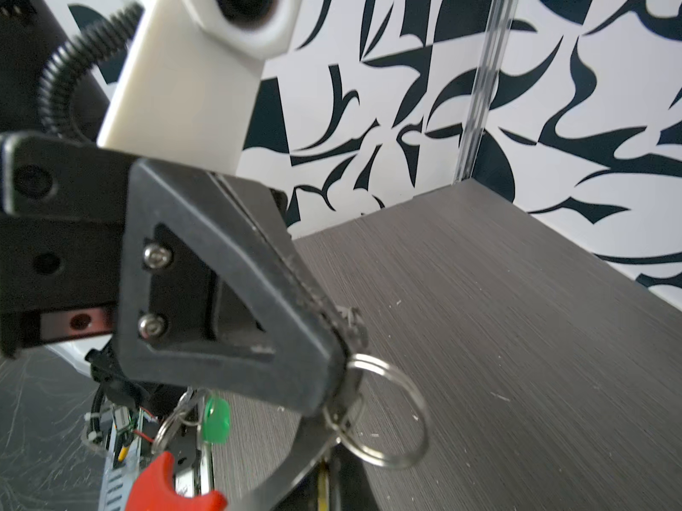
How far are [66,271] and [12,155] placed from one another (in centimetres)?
3.3

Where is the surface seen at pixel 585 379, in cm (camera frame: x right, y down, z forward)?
(32.7, 15.6, 40.5)

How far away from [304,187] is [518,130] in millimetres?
491

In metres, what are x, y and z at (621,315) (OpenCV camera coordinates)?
(0.432, 0.087, 0.474)

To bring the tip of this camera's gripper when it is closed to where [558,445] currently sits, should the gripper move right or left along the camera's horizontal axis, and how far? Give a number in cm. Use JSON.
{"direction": "right", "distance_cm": 26.1}

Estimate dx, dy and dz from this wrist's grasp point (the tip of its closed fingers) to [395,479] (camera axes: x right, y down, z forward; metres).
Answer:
(0.069, 0.190, 0.238)

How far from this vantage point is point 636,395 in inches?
15.36

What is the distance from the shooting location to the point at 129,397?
306 mm

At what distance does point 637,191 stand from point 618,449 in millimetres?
387

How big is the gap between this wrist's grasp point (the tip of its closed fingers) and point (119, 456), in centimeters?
39.3

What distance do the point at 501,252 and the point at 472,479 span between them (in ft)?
1.262

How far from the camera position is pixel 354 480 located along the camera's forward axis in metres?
0.064

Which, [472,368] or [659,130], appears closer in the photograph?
[472,368]

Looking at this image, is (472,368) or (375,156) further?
(375,156)

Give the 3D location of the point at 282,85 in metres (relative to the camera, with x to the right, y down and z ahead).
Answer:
(-0.109, -0.291, 0.522)

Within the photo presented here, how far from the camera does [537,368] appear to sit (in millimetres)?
417

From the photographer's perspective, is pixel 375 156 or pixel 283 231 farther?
pixel 375 156

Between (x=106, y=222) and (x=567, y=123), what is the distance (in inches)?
28.97

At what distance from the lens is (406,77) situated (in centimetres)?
61.7

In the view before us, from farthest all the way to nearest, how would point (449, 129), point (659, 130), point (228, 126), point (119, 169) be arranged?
point (449, 129)
point (659, 130)
point (228, 126)
point (119, 169)

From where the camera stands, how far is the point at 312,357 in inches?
2.55

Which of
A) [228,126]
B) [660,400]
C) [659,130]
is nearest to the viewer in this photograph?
[228,126]

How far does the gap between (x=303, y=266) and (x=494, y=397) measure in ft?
1.350

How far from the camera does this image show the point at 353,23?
516 mm

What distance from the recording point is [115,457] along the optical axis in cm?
34.1

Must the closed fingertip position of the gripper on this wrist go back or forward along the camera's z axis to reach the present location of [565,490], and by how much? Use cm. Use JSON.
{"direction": "forward", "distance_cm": 23.0}

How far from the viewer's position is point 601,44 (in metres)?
0.502
